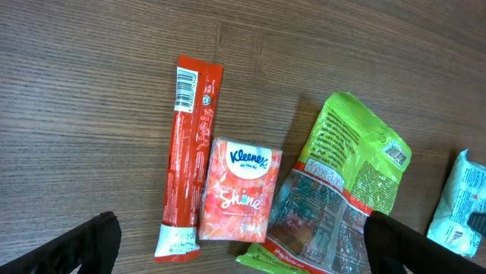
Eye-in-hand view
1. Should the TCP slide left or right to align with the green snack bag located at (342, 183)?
right
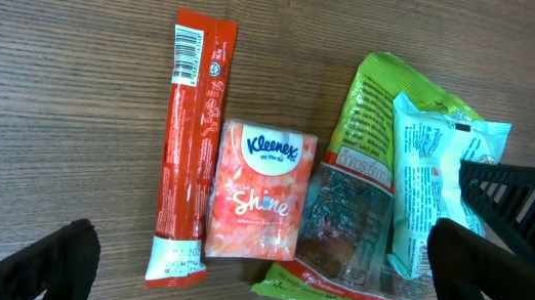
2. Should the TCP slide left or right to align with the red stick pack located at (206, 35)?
left
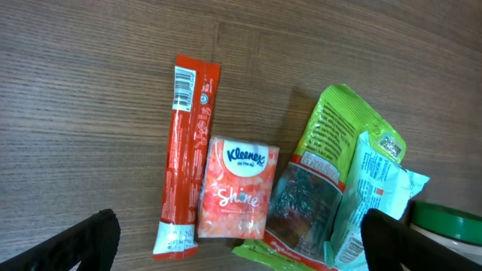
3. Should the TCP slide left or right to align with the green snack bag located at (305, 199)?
right
